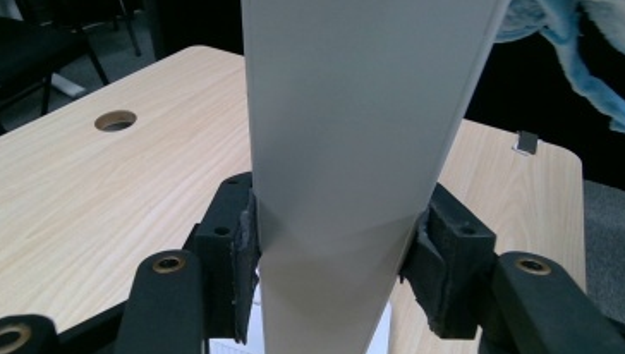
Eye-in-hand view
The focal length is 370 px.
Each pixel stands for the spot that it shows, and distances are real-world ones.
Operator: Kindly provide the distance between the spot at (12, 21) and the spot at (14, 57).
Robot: ~31.2 centimeters
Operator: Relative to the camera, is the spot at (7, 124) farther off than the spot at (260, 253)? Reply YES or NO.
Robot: YES
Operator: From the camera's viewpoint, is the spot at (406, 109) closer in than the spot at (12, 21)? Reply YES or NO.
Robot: YES
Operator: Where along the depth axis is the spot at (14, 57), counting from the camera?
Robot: ~101.7 centimeters
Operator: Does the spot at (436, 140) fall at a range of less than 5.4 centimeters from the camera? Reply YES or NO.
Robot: NO
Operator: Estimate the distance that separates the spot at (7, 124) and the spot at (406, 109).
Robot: ~186.6 centimeters
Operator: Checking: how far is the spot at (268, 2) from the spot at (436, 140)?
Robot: ~4.0 centimeters
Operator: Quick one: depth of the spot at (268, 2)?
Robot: ~6.2 centimeters
